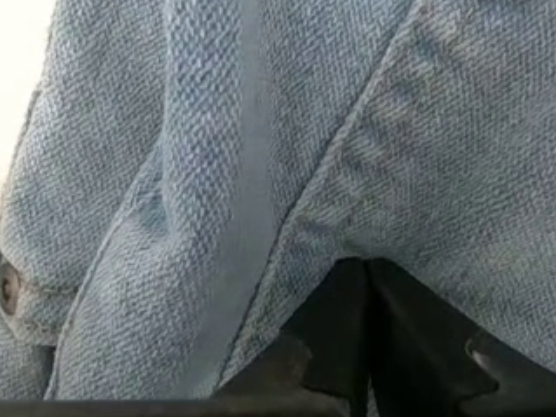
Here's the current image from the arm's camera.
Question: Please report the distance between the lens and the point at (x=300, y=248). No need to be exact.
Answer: I'd estimate 11 centimetres.

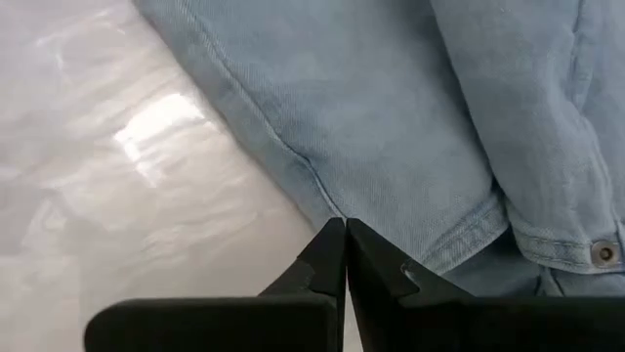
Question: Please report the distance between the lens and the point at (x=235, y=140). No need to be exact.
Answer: I'd estimate 14 centimetres.

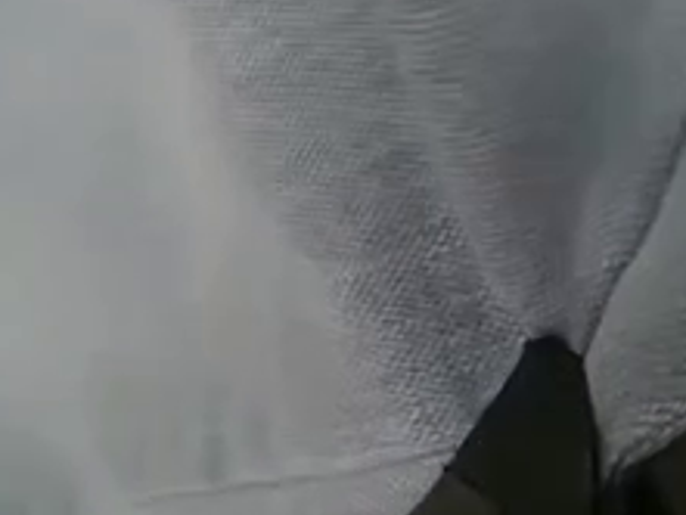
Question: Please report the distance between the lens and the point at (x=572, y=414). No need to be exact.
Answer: I'd estimate 8 centimetres.

